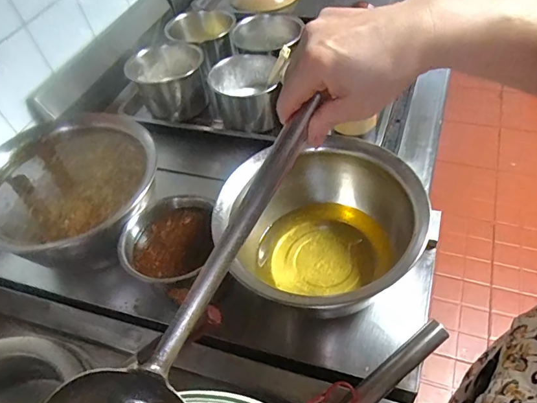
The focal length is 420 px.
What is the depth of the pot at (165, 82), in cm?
92.1
